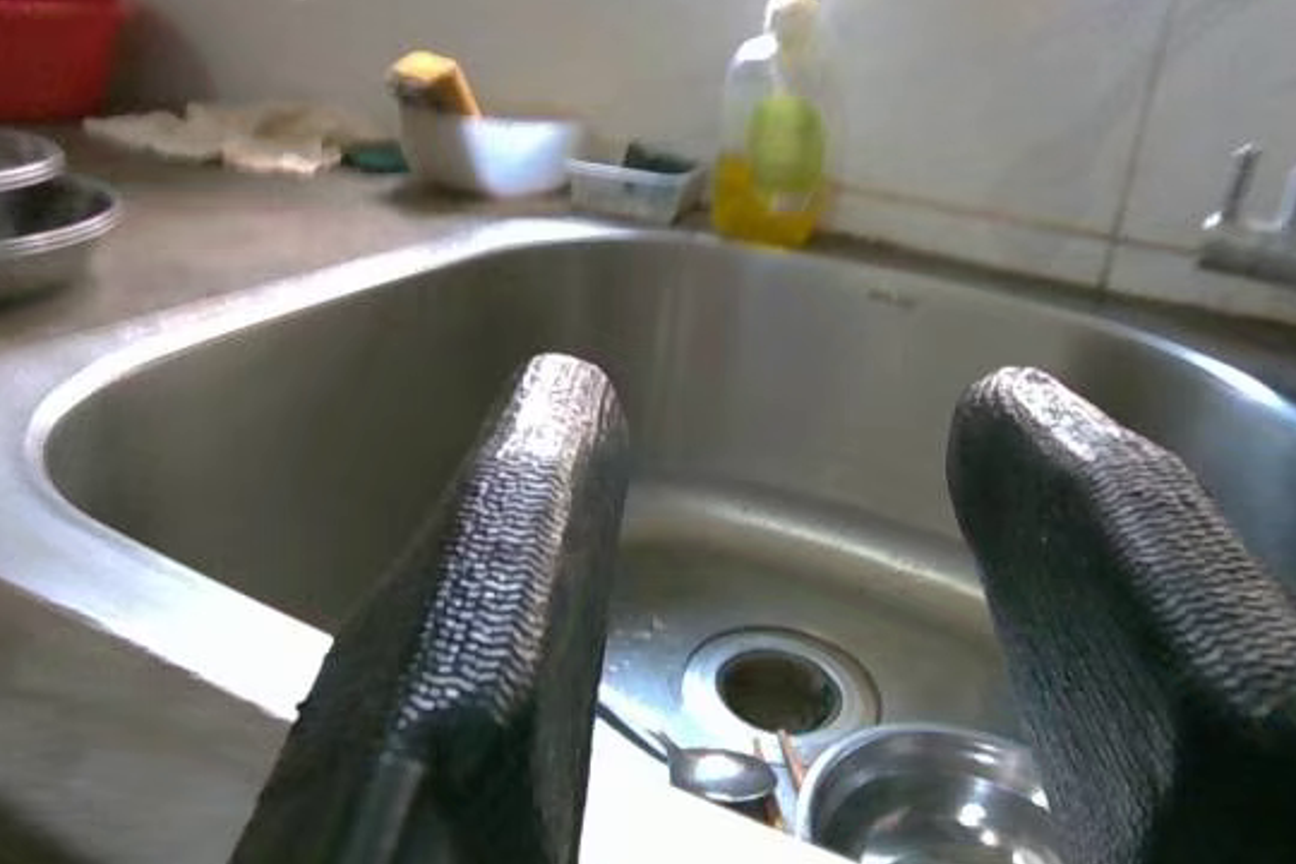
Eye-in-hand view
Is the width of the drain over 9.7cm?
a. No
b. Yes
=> a
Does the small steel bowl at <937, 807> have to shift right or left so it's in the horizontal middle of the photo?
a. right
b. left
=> b
